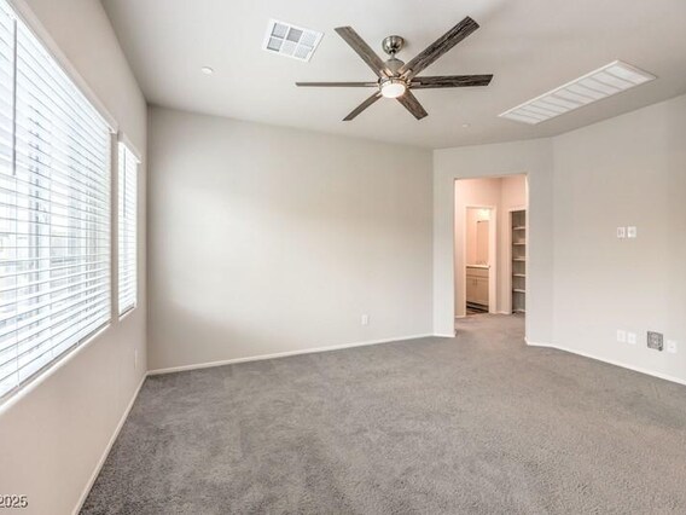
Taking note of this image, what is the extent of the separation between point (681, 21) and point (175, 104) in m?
4.07

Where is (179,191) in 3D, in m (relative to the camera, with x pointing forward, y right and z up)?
(3.64, -1.72, 0.69)

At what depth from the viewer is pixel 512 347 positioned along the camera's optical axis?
445 centimetres

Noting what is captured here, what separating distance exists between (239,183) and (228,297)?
1.29m

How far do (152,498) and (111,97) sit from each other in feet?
7.85

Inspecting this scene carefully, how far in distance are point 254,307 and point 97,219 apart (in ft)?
6.91

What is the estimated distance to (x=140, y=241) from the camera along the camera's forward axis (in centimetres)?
329

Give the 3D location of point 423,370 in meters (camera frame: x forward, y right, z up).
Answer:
(3.64, 0.85, -1.19)

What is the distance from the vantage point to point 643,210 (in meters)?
3.57

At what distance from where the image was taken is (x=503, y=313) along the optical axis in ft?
22.3

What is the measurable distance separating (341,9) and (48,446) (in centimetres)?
264

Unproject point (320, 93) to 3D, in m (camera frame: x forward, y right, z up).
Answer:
(3.19, -0.21, 1.51)

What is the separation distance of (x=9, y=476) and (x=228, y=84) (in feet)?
9.73

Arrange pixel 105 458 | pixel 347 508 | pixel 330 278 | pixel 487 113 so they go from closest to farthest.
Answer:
pixel 347 508
pixel 105 458
pixel 487 113
pixel 330 278

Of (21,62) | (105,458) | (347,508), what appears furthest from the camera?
(105,458)

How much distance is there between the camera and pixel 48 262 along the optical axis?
1.49 m

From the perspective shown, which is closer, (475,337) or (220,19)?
(220,19)

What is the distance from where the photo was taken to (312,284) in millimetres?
4293

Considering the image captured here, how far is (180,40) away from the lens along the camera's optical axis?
2.45 m

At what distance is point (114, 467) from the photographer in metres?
2.03

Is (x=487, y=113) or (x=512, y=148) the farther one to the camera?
(x=512, y=148)

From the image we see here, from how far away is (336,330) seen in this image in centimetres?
444
